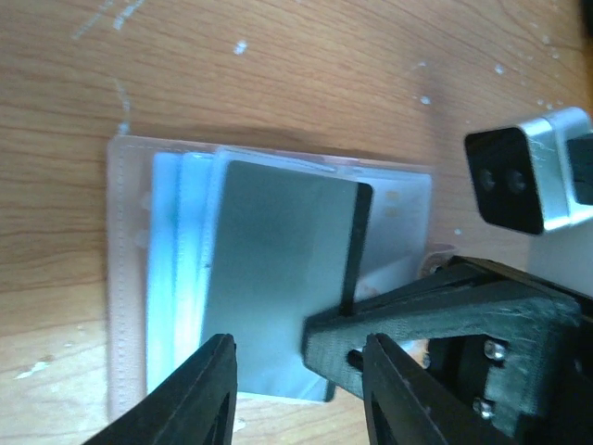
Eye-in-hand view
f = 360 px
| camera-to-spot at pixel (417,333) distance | 0.12 m |
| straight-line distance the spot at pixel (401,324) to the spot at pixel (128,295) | 0.10 m |
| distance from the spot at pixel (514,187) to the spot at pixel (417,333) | 0.07 m |
